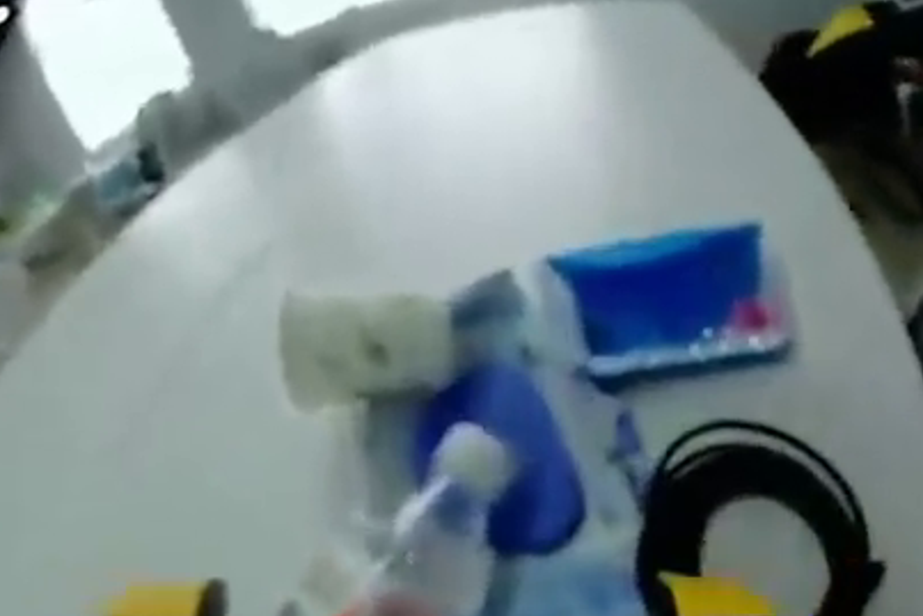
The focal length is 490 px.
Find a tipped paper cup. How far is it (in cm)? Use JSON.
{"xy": [360, 344], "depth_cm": 23.2}
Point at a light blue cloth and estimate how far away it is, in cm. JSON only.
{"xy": [566, 612], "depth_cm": 17.1}
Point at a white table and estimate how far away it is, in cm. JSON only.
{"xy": [136, 417], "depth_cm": 37.0}
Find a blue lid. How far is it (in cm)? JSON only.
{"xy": [507, 459], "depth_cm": 20.3}
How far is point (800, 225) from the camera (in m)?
0.279
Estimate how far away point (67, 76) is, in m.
2.592
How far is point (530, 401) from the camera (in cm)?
24.6
